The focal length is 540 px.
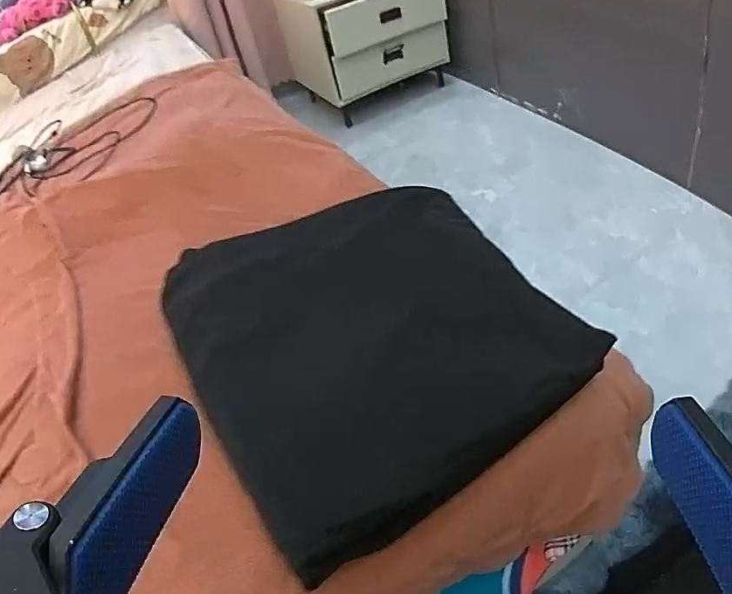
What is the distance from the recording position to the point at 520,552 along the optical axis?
333mm

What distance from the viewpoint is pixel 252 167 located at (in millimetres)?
671

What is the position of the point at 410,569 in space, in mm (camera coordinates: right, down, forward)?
(24, 173, 317)

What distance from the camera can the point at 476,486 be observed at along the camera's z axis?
333 millimetres

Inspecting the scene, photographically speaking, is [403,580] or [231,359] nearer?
[403,580]

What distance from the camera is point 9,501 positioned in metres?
0.395

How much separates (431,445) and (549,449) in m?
0.080

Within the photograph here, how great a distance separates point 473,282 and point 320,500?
207 millimetres

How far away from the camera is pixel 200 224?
604 millimetres

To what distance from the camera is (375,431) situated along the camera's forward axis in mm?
360

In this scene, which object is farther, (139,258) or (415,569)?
(139,258)

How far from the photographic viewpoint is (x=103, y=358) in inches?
19.43

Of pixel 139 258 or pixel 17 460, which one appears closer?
pixel 17 460

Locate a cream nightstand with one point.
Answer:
[370, 32]

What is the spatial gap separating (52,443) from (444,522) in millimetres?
355

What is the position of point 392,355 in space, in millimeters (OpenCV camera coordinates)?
(19, 43, 400)

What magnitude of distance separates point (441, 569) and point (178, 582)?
183mm

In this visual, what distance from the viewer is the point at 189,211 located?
635 mm
